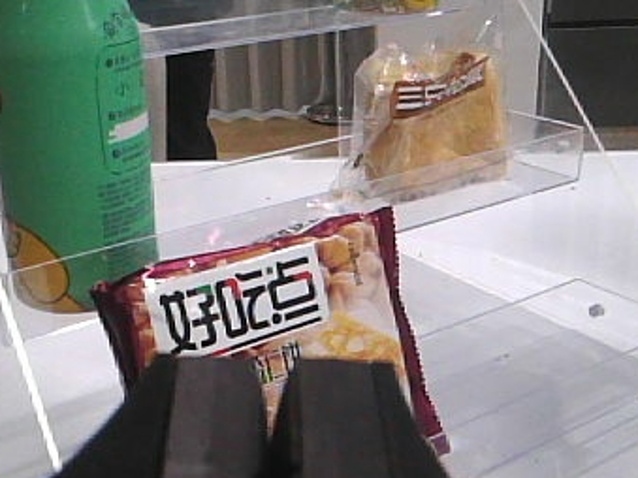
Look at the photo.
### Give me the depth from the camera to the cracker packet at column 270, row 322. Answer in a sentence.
The cracker packet at column 270, row 322 appears at a camera distance of 378 mm.

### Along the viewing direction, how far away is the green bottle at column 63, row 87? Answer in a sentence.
Along the camera's viewing axis, the green bottle at column 63, row 87 is 351 mm out.

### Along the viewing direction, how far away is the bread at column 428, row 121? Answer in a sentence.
The bread at column 428, row 121 sits 474 mm from the camera.

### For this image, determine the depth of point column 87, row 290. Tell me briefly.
The depth of point column 87, row 290 is 380 mm.

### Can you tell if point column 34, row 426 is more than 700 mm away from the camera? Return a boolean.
False

